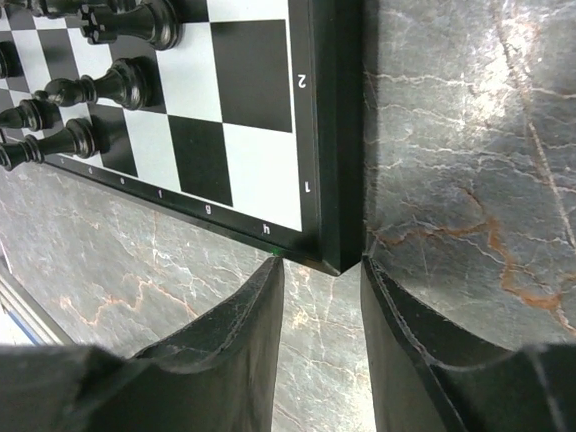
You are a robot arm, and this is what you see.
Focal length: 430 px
camera distance the point at [422, 117] minus the point at [216, 326]: 28mm
the point at [410, 324] depth: 85mm
depth at the point at [527, 174]: 104mm
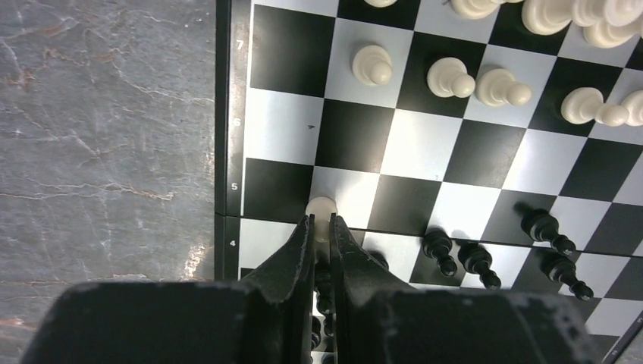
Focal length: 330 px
the point at [68, 14] depth: 137mm
depth at the point at [550, 20]: 122mm
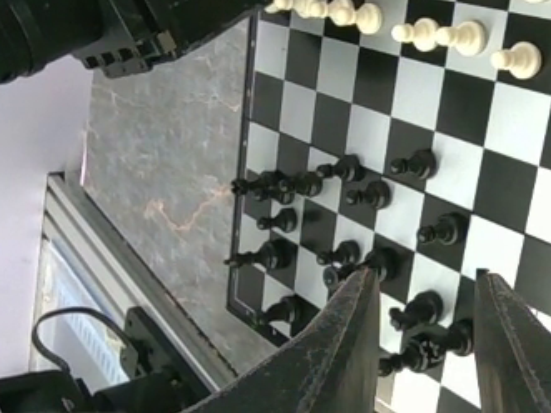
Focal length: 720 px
the point at [37, 92] depth: 768mm
depth at the point at [425, 392]: 378mm
